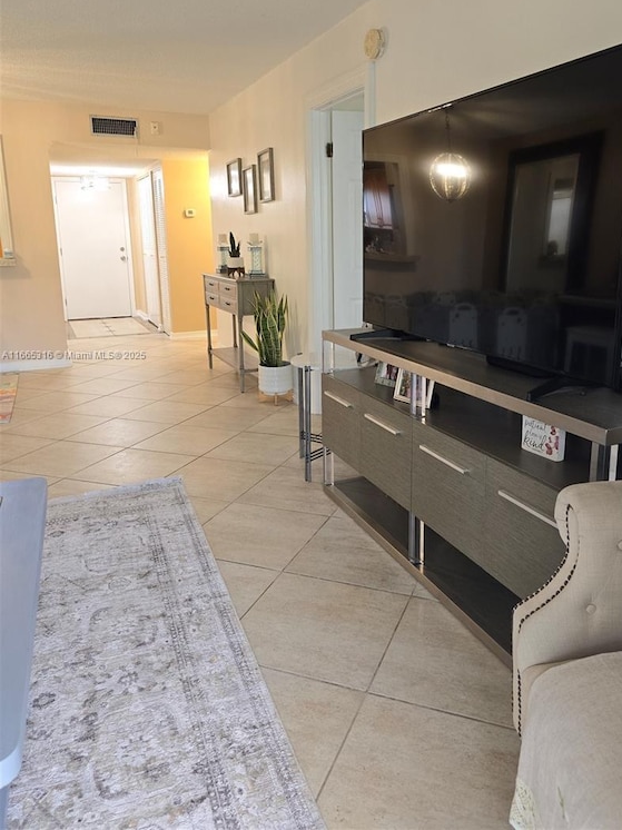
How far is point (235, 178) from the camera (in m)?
5.27
